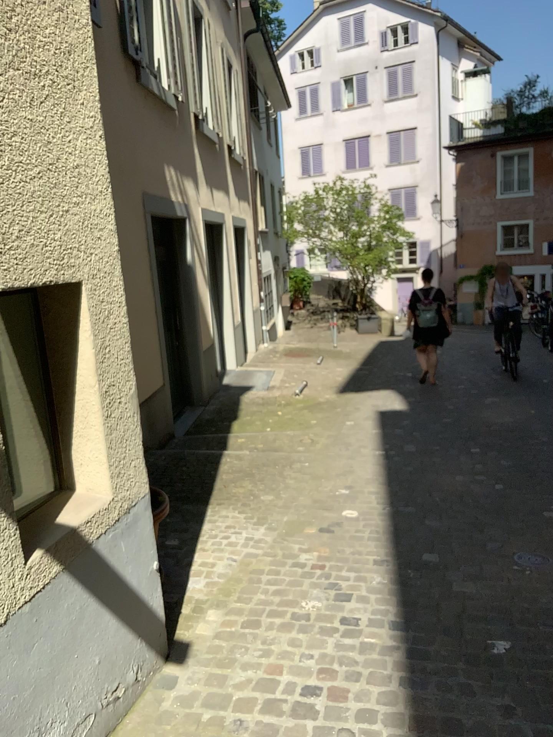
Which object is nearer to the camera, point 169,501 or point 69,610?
point 69,610

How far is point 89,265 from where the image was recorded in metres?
2.01

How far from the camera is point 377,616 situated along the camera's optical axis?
2719 millimetres

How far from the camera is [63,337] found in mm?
2041

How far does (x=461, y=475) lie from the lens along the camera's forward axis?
15.1 ft

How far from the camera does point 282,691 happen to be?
2244 mm

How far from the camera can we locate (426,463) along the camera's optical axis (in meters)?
4.98

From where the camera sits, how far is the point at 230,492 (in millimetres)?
4523

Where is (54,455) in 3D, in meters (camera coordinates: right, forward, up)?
(-0.78, 2.16, -0.31)

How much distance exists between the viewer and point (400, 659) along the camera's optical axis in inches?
94.5

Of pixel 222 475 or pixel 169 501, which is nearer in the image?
pixel 169 501

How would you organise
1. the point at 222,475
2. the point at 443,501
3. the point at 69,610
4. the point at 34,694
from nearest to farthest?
1. the point at 34,694
2. the point at 69,610
3. the point at 443,501
4. the point at 222,475

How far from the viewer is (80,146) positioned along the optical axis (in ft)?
6.48

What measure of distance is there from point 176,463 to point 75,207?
3.26m

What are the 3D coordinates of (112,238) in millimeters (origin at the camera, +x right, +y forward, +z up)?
(-569, 2123, 439)

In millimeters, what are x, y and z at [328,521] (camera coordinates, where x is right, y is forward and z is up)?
(319, 3875, -974)

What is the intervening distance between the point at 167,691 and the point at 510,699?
4.03 feet

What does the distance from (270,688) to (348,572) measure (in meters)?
0.98

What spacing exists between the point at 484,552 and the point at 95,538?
2186 mm

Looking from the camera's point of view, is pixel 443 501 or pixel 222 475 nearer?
pixel 443 501

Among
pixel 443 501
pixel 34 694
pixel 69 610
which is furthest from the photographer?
pixel 443 501

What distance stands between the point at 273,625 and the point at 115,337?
1447 millimetres

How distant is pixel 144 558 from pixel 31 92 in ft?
5.35
